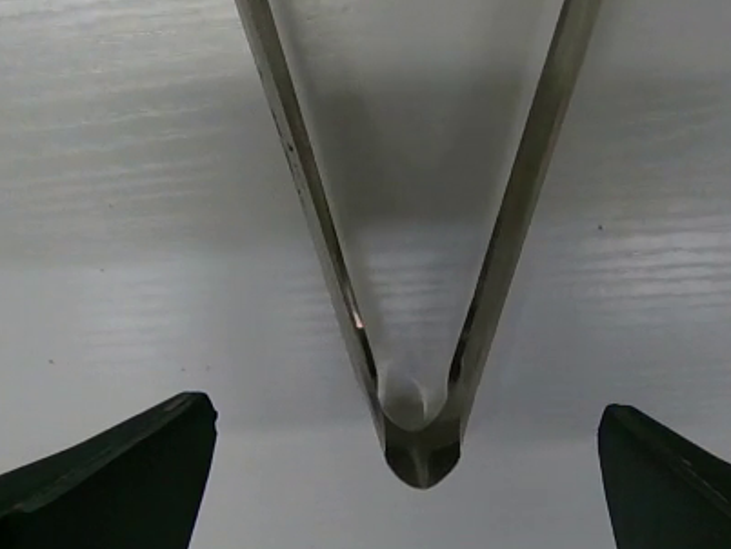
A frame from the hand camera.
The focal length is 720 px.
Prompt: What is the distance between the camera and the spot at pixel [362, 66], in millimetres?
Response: 166

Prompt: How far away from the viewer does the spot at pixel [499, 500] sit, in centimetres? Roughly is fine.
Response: 22

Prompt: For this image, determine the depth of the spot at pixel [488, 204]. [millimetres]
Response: 178

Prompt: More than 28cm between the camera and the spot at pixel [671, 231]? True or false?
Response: False

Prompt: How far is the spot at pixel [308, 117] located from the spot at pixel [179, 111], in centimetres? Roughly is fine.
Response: 3

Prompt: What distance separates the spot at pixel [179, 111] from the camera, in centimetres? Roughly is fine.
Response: 17

